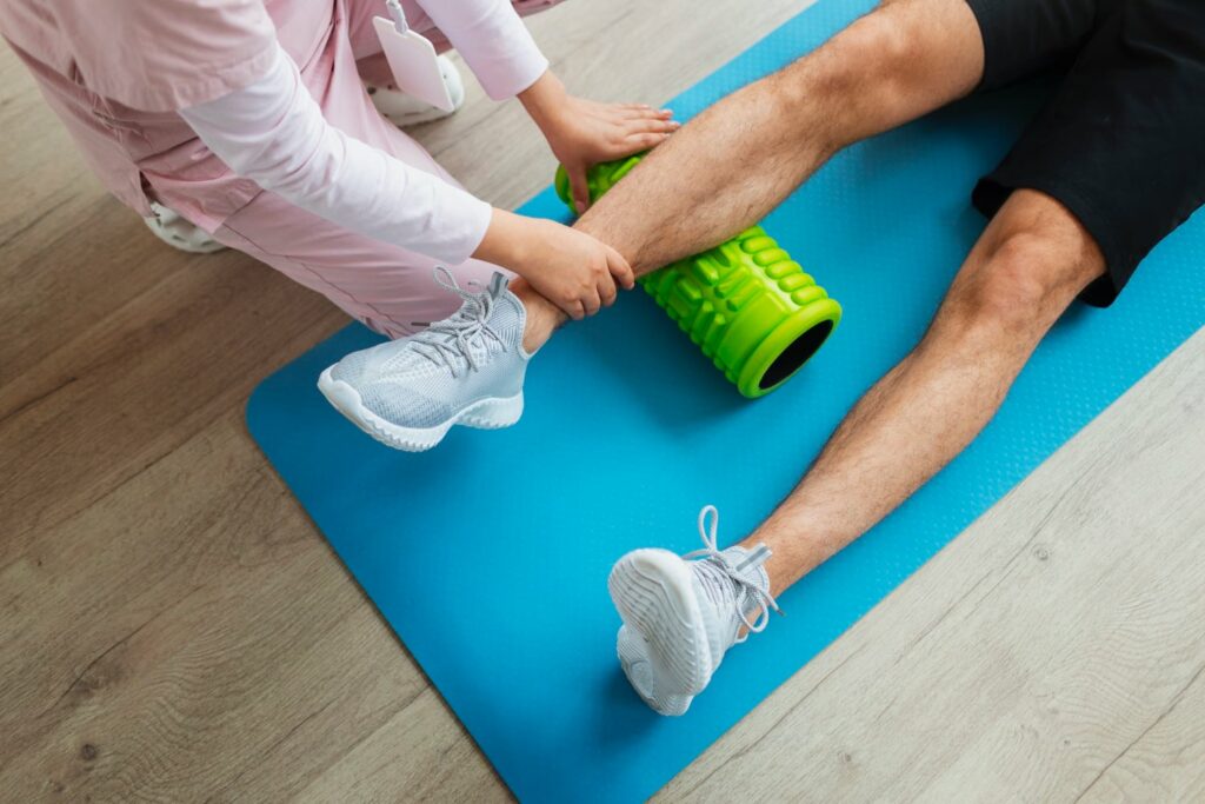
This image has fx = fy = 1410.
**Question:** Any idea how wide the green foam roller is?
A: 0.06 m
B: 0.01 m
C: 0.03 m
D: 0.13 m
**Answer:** D

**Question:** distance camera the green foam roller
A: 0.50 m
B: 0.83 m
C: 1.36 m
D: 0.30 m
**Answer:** C

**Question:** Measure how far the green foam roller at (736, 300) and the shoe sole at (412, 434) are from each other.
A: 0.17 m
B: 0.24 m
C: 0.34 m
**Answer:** C

